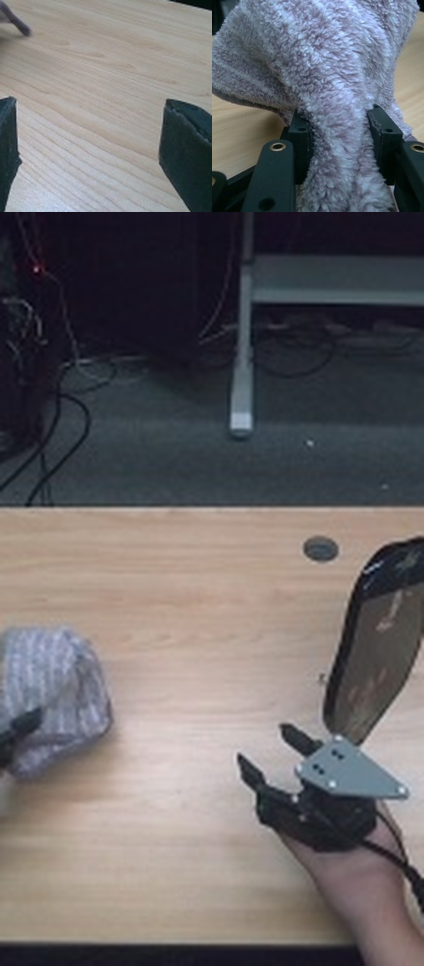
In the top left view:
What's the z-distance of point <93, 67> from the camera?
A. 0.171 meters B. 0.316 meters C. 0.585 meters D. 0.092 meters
B
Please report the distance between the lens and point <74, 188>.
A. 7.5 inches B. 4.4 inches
A
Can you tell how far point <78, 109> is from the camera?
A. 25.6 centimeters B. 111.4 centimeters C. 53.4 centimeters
A
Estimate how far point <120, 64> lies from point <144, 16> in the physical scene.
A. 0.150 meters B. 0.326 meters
A
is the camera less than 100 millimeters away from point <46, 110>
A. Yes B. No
B
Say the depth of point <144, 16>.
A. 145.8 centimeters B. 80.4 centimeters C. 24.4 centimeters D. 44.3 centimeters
D
